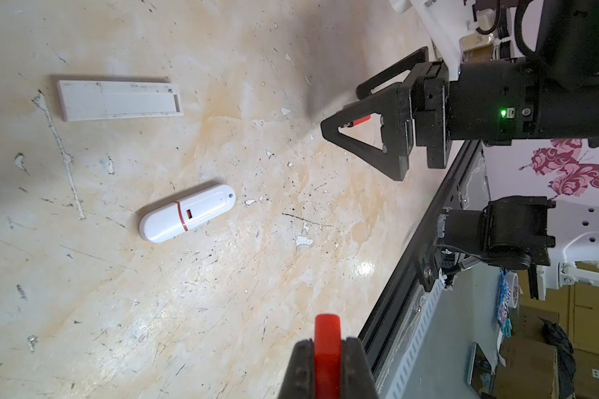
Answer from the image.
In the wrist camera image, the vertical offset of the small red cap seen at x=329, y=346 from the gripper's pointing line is nine millimetres up.
